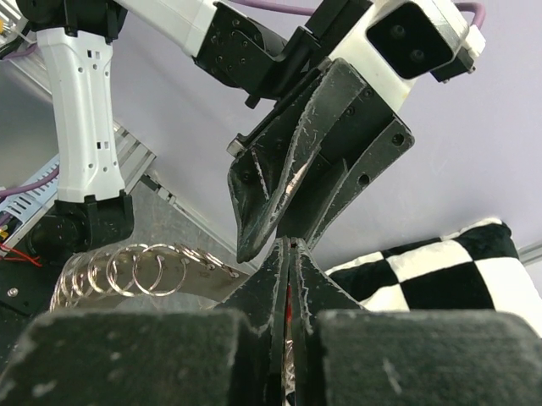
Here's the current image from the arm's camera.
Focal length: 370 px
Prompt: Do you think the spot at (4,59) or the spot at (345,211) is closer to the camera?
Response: spot at (4,59)

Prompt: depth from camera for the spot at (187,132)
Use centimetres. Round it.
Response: 75

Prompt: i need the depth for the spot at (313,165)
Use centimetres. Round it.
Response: 23

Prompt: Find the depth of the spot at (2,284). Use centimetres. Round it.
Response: 46

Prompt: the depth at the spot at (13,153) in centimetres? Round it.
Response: 57

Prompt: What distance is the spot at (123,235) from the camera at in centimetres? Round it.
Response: 49

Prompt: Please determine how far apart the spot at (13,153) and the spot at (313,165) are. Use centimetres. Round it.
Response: 53

